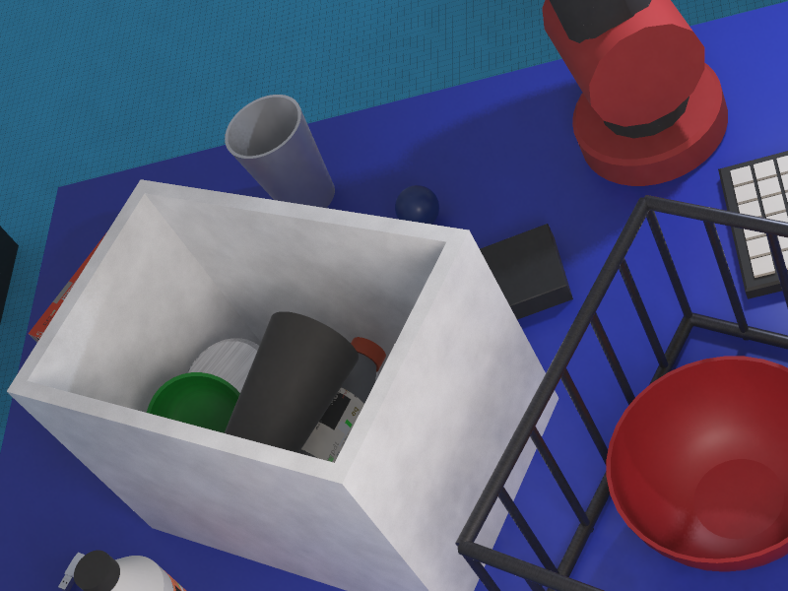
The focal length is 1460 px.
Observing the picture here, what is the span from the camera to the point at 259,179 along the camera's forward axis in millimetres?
1331

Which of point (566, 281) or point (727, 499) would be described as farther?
point (566, 281)

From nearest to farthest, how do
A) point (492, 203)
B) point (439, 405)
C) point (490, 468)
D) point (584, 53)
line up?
point (439, 405) → point (490, 468) → point (584, 53) → point (492, 203)

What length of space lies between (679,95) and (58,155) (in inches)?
82.68

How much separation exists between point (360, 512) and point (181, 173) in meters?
0.630

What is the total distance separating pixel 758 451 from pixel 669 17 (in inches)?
13.47

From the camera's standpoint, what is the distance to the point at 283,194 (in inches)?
52.88

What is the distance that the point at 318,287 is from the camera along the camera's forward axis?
3.759ft

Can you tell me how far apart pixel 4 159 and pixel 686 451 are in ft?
7.669

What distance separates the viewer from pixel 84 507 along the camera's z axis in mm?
1270

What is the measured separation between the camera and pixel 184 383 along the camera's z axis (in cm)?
113.8

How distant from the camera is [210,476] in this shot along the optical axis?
1022mm

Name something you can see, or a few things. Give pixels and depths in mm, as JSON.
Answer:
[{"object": "cup", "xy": [286, 163], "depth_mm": 1307}, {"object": "box", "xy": [529, 271], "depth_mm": 1213}]

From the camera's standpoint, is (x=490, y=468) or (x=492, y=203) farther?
(x=492, y=203)

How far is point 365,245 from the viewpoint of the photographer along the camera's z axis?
1.051m

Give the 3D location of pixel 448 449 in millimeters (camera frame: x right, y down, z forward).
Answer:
(38, 107, 1017)

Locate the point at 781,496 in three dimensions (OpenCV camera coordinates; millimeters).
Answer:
(274, 142, 1033)

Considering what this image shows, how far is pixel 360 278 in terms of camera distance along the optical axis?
3.609 feet
